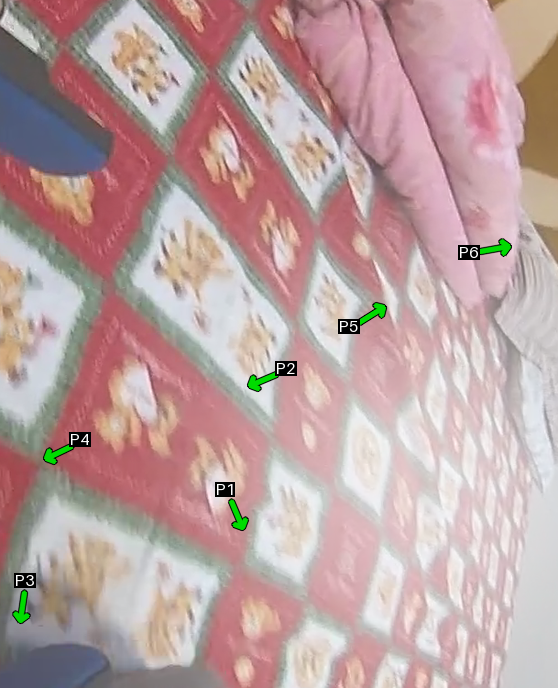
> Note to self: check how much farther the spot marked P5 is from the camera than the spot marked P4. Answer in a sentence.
With the spot marked P4 set to zero depth, the spot marked P5 sits at 0.312 meters.
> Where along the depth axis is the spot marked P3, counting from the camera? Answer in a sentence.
From the viewpoint of this photo, the spot marked P3 is 0.213 meters away.
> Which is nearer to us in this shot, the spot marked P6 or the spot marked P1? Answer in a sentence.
In the depth comparison of the spot marked P6 and the spot marked P1, the closer one is the spot marked P1.
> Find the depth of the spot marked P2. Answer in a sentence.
From where the picture was taken, the spot marked P2 is about 0.374 meters away.
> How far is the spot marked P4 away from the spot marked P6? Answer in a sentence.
A string stretched from the spot marked P4 to the spot marked P6 would measure 0.665 meters.
